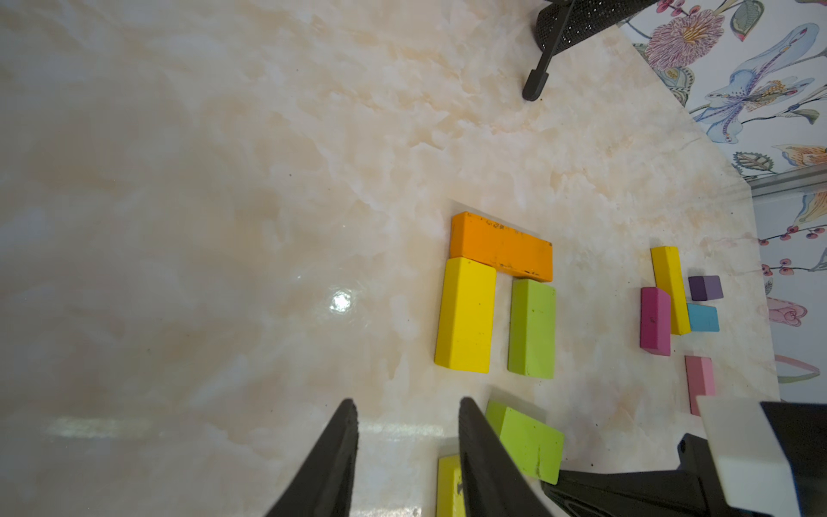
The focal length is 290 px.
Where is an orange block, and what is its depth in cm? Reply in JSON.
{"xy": [500, 246], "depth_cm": 19.1}
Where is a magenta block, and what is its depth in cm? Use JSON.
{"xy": [654, 321], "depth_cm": 28.8}
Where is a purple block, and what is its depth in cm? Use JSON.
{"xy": [705, 288], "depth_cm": 36.2}
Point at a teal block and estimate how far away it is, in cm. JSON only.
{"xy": [702, 318], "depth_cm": 34.5}
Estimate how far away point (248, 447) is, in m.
0.121
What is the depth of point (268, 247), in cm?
13.5
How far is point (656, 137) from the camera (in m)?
0.389
